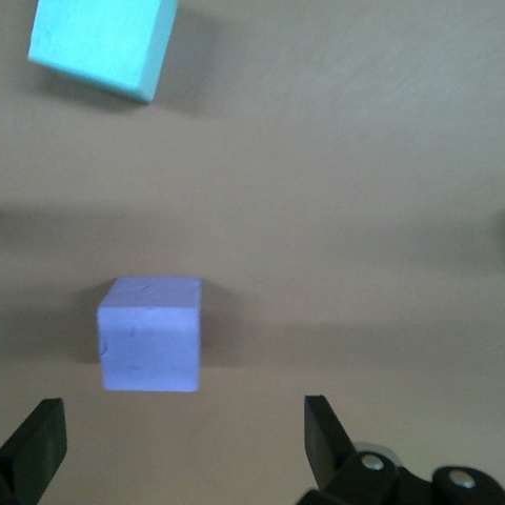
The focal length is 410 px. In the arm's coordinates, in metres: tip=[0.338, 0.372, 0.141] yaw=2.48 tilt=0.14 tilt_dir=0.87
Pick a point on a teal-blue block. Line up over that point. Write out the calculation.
Teal-blue block: pixel (106, 42)
Where the gripper would land: (193, 326)
Gap right in the picture: about -0.040 m
Gap up in the picture: about 0.149 m
Picture right, in the arm's axes = (cos(yaw), sin(yaw)) = (cos(2.48), sin(2.48)) = (-0.789, 0.614)
Picture up, in the arm's axes = (-sin(yaw), cos(yaw)) = (-0.614, -0.789)
Move = gap right * picture right + gap up * picture up = -0.040 * (-0.789, 0.614) + 0.149 * (-0.614, -0.789) = (-0.060, -0.142) m
Target = tip + move = (0.338, 0.372) + (-0.060, -0.142) = (0.278, 0.230) m
Distance to move = sqrt((-0.060)^2 + (-0.142)^2) = 0.154 m
Lined up before moving (within 0.02 m)? 0.154 >= 0.02, so no
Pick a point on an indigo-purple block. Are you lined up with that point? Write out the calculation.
Indigo-purple block: pixel (148, 315)
Where the gripper would land: (193, 326)
Gap right in the picture: about -0.026 m
Gap up in the picture: about 0.007 m
Picture right, in the arm's axes = (cos(yaw), sin(yaw)) = (cos(2.48), sin(2.48)) = (-0.789, 0.614)
Picture up, in the arm's axes = (-sin(yaw), cos(yaw)) = (-0.614, -0.789)
Move = gap right * picture right + gap up * picture up = -0.026 * (-0.789, 0.614) + 0.007 * (-0.614, -0.789) = (0.016, -0.021) m
Target = tip + move = (0.338, 0.372) + (0.016, -0.021) = (0.354, 0.351) m
Distance to move = sqrt(0.016^2 + (-0.021)^2) = 0.026 m
Lined up (within 0.02 m)? 0.026 >= 0.02, so no
